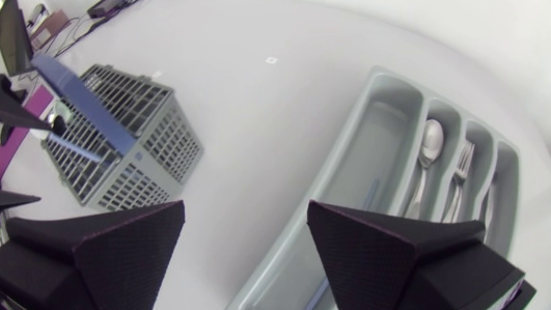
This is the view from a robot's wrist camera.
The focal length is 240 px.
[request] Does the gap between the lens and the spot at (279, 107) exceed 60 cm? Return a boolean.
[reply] False
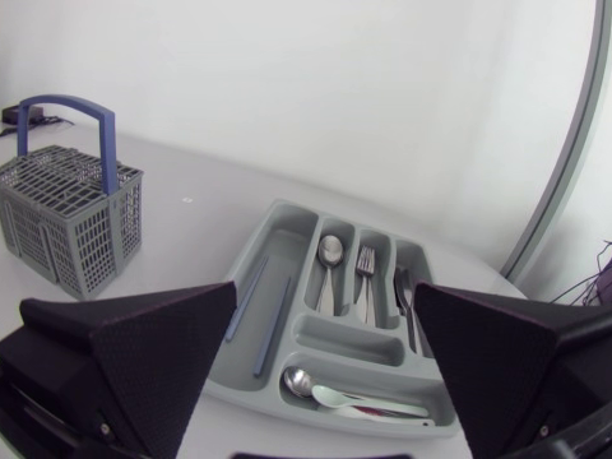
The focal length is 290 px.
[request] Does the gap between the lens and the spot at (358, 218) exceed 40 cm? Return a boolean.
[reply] True
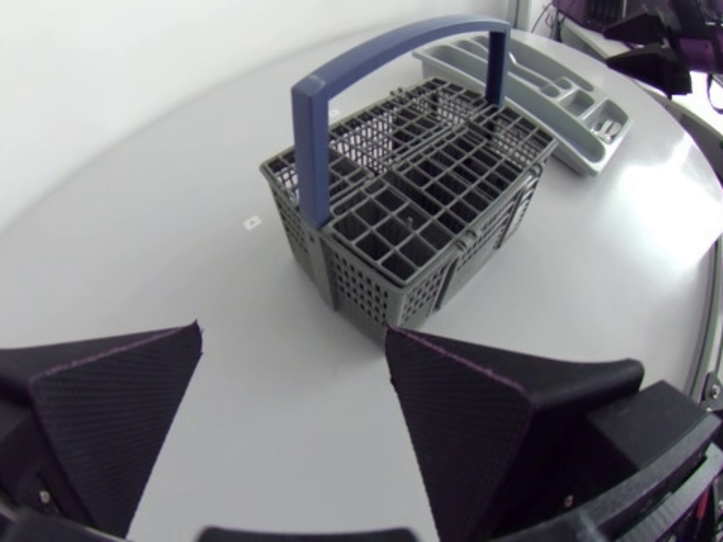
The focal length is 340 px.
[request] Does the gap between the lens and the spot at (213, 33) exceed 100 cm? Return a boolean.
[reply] False
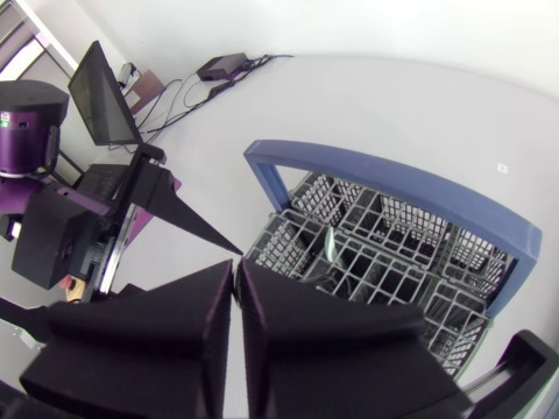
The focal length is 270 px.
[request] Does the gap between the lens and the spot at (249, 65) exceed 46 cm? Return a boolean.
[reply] True
